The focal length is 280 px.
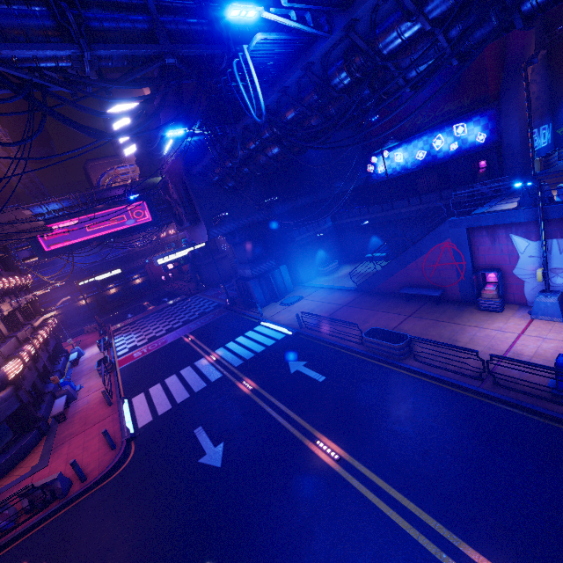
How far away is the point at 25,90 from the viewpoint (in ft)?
27.6

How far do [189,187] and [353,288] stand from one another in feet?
48.5

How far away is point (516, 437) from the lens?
8047mm

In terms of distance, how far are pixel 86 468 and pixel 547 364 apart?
61.9 feet

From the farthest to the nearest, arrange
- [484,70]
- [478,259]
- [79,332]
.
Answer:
[79,332] → [484,70] → [478,259]

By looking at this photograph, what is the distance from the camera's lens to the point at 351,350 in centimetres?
1467

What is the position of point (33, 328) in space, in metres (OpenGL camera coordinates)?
(-20.89, -3.97, -23.75)

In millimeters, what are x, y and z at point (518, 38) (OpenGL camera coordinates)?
(16831, 17268, -19984)

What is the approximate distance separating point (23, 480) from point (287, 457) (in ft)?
42.5

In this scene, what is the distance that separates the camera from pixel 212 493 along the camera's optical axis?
9.51m

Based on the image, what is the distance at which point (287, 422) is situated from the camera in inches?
451

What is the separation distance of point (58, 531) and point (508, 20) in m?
20.9

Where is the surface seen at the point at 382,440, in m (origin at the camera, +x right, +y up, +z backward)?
(3.34, -5.27, -9.34)

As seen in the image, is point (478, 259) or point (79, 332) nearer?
point (478, 259)

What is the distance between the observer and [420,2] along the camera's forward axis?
691 centimetres

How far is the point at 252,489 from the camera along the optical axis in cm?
916

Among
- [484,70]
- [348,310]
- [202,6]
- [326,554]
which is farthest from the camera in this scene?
[484,70]

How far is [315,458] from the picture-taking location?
948 cm

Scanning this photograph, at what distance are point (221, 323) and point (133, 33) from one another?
66.5ft

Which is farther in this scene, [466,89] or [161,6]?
[466,89]

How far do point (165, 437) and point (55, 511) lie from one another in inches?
170

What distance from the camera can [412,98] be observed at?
898cm

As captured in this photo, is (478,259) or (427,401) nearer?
(427,401)
